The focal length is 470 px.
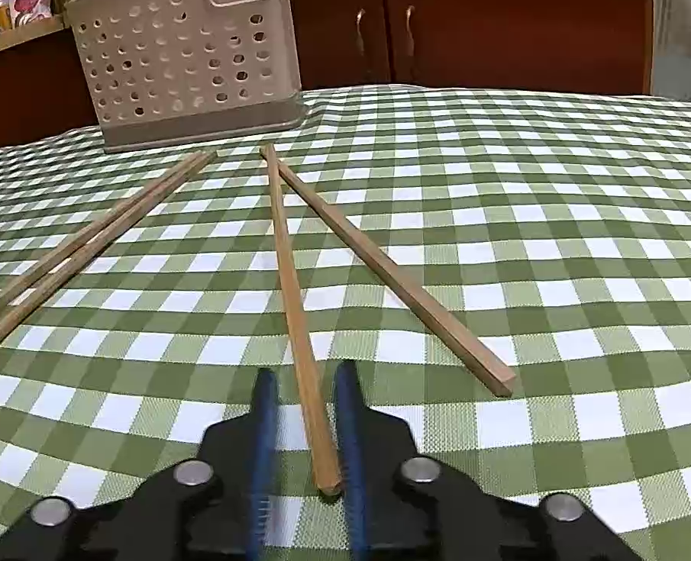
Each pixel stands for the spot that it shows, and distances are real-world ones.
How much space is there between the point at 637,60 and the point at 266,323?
598 mm

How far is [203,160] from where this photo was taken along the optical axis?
297mm

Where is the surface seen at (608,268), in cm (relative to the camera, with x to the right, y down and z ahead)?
(10.6, -0.4, 16.7)

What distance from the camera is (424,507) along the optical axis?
7.5cm

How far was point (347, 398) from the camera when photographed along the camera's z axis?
10.9cm

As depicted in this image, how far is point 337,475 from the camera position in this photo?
108 mm

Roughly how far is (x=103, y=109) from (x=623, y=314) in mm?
400

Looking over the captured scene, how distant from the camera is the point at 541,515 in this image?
0.223 feet

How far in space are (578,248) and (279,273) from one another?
0.410ft

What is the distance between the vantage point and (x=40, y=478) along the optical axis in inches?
4.28

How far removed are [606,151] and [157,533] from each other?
0.312 metres

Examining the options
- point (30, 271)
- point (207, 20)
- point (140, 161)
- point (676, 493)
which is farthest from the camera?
point (140, 161)

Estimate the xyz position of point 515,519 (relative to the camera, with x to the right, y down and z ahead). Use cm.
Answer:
(3.1, 4.3, 7.3)

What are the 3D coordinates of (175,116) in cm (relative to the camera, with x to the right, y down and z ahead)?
(-13.4, -13.1, 34.1)

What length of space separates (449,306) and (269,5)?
10.24 inches

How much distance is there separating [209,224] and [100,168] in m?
0.181

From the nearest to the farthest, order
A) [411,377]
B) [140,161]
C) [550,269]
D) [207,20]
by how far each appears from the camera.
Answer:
[411,377] → [550,269] → [207,20] → [140,161]

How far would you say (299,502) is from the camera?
105 mm

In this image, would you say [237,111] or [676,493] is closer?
[676,493]

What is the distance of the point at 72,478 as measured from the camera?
0.362ft

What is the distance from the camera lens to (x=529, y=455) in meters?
0.108

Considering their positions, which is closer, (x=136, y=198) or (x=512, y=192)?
(x=512, y=192)

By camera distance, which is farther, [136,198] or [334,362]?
[136,198]
